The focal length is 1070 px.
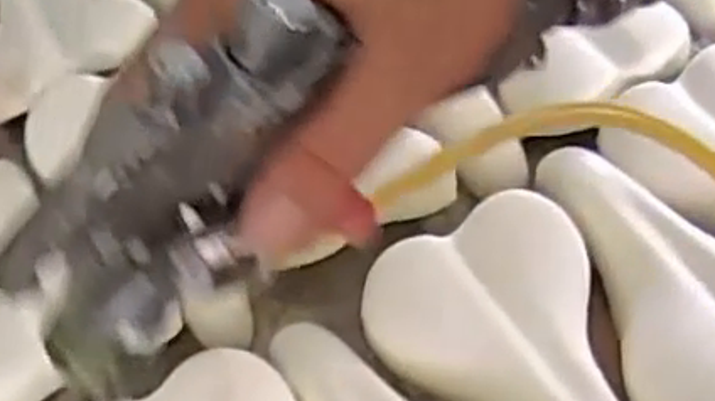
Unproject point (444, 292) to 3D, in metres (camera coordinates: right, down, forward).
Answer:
(0.056, 0.059, 0.682)

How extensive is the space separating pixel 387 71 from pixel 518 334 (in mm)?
442

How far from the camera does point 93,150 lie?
239 mm

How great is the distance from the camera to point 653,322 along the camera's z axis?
0.71m

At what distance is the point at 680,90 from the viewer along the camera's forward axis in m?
0.76

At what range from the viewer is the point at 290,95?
25.1 cm

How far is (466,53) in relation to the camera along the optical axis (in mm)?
257

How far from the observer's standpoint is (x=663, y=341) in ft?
2.32

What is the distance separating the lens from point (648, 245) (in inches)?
28.76

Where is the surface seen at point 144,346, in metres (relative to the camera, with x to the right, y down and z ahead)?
(-0.058, 0.040, 0.290)

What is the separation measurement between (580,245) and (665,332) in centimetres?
8.1

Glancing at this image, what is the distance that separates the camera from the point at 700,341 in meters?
0.69

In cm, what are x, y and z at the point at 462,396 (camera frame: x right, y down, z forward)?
(6.9, 12.9, 69.4)

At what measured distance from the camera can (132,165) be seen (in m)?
0.23
